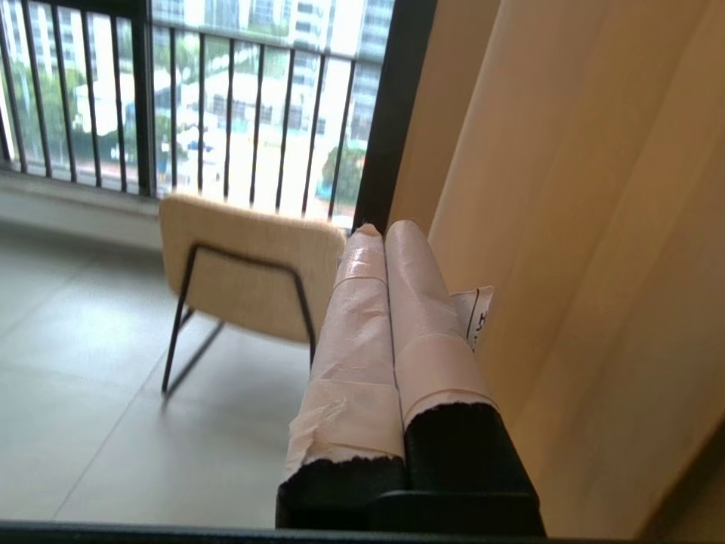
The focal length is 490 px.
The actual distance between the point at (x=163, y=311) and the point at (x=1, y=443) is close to 0.8 m.
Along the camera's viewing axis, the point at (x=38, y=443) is 1.4 m out.
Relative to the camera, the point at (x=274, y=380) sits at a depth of 1.8 m.
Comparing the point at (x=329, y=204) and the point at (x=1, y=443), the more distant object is the point at (x=329, y=204).
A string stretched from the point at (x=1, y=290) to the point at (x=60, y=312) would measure 0.3 m.
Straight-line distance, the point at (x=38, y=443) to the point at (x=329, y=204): 1.4 m.
